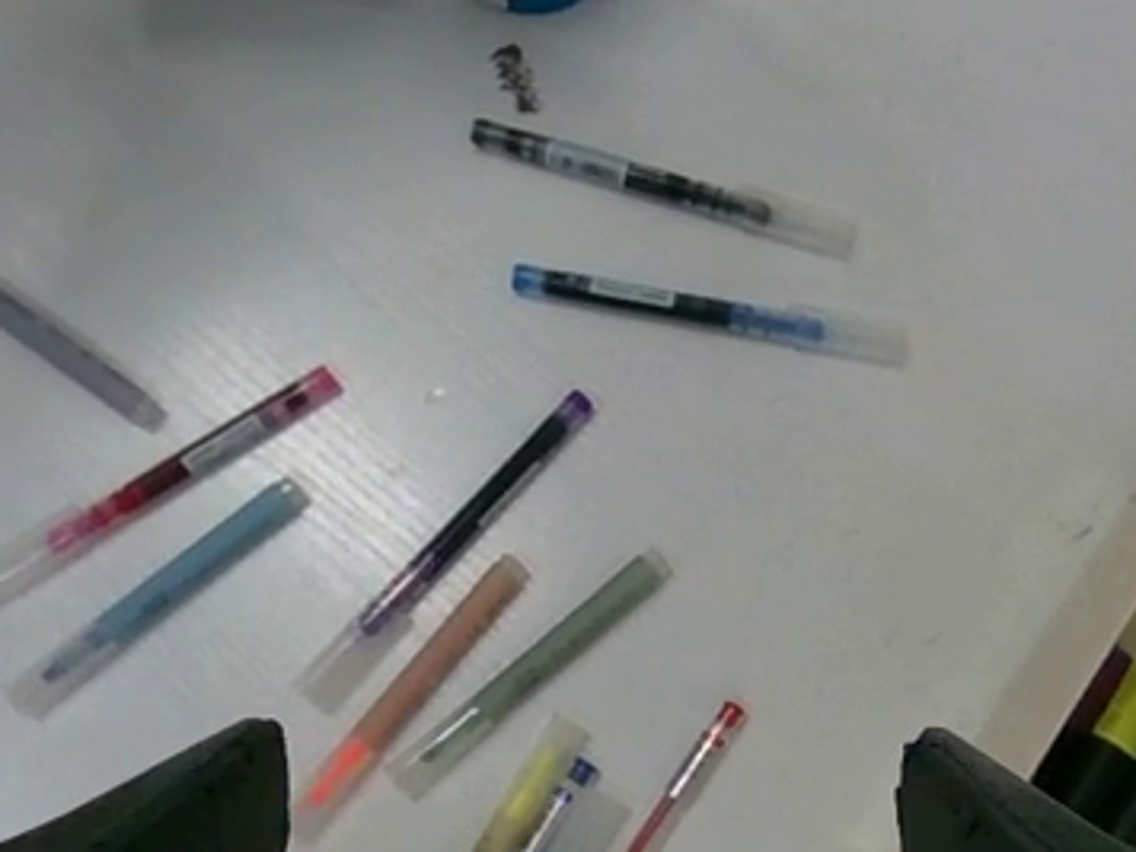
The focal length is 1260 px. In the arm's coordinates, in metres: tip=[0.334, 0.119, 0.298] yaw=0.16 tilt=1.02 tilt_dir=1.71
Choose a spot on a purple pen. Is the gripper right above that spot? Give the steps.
Purple pen: at (330, 678)
Where the gripper would land: (586, 771)
Offset right in the image ≈ -0.088 m
Offset up in the image ≈ 0.030 m
Image right, in the arm's axes = (cos(yaw), sin(yaw)) = (cos(0.16), sin(0.16)) = (0.987, 0.159)
Image up, in the arm's axes = (-sin(yaw), cos(yaw)) = (-0.159, 0.987)
Move = offset right · image right + offset up · image up = -0.088 · (0.987, 0.159) + 0.030 · (-0.159, 0.987) = (-0.092, 0.016) m
Target = tip + move = (0.334, 0.119) + (-0.092, 0.016) = (0.242, 0.135) m
Length of the move = √((-0.092)² + 0.016²) = 0.093 m
Lined up (within 0.02 m)? 0.093 ≥ 0.02, so no
